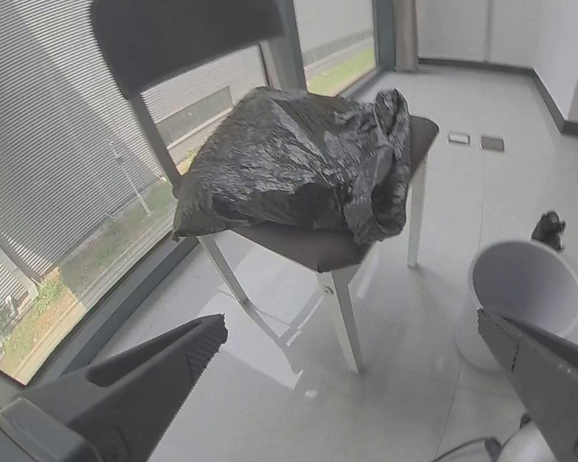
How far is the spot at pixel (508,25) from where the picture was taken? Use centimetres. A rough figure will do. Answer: About 141 cm.
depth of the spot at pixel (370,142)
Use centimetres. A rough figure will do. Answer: About 39 cm.
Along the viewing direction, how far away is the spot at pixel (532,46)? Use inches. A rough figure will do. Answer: About 55 in.
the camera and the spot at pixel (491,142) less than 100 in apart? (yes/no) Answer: Yes.
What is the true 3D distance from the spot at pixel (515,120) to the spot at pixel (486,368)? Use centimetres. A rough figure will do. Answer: About 144 cm.
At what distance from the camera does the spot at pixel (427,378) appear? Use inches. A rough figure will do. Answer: About 21 in.
